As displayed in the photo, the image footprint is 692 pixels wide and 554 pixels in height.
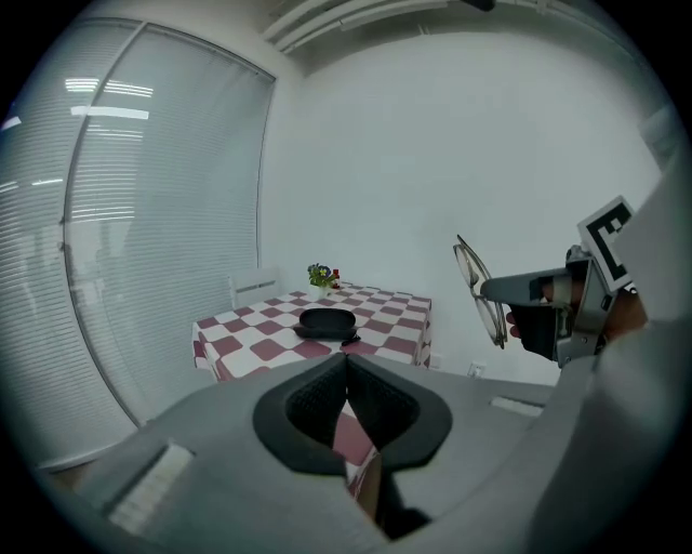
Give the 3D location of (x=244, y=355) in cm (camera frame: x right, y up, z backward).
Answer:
(-23.5, -18.4, -32.2)

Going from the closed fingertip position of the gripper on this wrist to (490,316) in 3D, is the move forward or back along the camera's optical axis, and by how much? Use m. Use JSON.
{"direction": "forward", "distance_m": 0.044}

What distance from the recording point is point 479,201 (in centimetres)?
59.1

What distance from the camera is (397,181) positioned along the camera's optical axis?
761mm

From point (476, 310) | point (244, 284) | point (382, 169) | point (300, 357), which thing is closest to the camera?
point (300, 357)

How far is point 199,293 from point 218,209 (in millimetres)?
484

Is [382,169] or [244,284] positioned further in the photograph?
[244,284]

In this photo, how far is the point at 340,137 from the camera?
33.94 inches

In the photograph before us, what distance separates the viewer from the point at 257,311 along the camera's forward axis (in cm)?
55.7

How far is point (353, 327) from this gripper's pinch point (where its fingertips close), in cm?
37.5

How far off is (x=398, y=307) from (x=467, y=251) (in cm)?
48.3

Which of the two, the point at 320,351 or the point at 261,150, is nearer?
the point at 320,351

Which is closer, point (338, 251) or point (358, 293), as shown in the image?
point (358, 293)

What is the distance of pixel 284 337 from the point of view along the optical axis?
41.4cm

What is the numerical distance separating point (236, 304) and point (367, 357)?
100.9cm

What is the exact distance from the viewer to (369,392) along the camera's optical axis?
0.08m

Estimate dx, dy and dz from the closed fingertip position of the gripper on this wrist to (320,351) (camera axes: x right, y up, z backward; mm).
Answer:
(-69, -126, -257)

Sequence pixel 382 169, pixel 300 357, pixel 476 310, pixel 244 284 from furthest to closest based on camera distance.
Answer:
pixel 244 284, pixel 382 169, pixel 476 310, pixel 300 357

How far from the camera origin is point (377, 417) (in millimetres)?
73

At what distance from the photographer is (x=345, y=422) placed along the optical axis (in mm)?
201

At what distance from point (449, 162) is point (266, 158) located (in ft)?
3.63

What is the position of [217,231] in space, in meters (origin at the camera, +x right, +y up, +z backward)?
(-0.726, 0.255, -0.769)

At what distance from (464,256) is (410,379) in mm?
190

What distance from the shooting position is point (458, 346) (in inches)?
29.06

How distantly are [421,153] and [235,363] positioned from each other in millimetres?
1094

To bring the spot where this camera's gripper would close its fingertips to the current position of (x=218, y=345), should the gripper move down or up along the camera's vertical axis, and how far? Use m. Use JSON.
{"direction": "down", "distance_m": 0.125}

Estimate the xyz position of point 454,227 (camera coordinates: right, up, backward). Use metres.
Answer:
(0.512, 0.228, -0.672)
